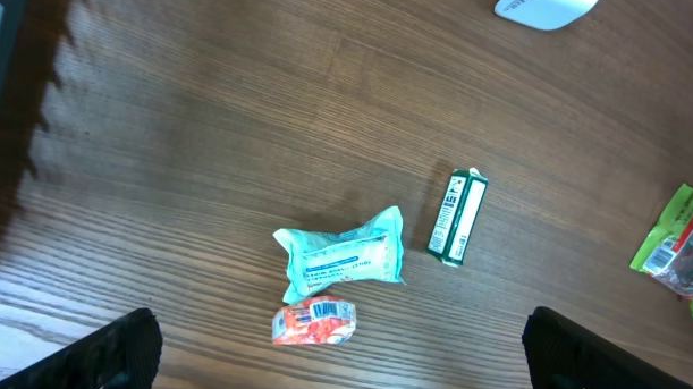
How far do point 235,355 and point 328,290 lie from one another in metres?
0.110

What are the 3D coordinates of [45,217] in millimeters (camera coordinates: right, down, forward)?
(-250, 19, 302)

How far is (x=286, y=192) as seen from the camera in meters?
0.356

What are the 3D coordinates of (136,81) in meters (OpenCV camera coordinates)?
(-0.178, -0.096, 0.311)

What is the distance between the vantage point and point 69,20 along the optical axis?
29.4 cm

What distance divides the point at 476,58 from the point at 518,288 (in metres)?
0.275

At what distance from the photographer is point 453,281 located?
419 mm

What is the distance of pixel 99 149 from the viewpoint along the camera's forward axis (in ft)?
1.011

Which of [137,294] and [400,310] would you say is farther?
[400,310]

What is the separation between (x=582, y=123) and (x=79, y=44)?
0.529 m

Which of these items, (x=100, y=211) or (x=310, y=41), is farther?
(x=310, y=41)

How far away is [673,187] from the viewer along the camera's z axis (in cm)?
50.4

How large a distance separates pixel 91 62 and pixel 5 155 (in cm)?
10.0

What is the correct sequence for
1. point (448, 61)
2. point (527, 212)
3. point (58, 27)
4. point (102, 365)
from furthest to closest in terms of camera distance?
point (527, 212) > point (448, 61) > point (58, 27) > point (102, 365)

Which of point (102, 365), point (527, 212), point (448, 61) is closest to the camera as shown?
point (102, 365)

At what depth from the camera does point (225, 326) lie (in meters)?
0.352

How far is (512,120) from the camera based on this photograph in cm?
41.9

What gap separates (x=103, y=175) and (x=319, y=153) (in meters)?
0.189

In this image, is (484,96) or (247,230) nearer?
(247,230)

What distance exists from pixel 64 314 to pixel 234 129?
0.217 meters

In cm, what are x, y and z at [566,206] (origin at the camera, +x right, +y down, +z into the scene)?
(27.3, 1.5, 45.5)

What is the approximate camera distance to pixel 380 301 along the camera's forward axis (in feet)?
1.298

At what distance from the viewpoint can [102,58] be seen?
0.992 feet
